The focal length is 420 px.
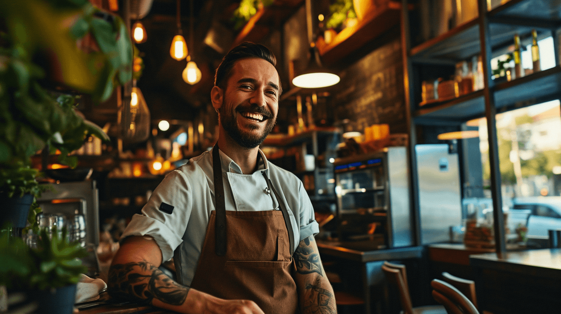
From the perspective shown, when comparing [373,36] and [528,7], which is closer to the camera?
[528,7]

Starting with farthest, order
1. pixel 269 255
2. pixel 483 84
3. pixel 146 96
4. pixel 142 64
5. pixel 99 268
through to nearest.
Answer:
1. pixel 146 96
2. pixel 142 64
3. pixel 483 84
4. pixel 99 268
5. pixel 269 255

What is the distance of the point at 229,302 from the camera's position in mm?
1181

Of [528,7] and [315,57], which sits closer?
[528,7]

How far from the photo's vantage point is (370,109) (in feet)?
14.1

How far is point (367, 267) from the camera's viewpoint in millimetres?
3166

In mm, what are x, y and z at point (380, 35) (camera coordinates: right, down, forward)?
(978, -1188, 4113)

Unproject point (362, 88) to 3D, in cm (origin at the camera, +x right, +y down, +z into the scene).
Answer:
(87, -72, 447)

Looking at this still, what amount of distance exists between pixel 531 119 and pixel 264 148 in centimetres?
313

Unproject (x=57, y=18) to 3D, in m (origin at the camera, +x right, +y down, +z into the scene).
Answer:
(-0.21, -0.13, 0.39)

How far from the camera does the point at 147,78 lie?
9898mm

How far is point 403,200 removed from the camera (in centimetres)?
342

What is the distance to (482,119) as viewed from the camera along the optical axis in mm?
3561

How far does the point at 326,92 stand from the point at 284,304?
3687 mm

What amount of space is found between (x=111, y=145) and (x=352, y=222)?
677 centimetres

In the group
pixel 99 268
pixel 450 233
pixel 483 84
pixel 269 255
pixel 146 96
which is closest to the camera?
pixel 269 255

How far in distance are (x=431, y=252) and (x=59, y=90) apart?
3.23 meters

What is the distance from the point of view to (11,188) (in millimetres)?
894

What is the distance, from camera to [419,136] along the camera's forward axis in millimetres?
3654

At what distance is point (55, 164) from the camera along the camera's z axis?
2795 mm

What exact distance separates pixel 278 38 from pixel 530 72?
162 inches

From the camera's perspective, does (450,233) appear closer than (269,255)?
No

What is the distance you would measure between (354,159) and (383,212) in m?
0.55
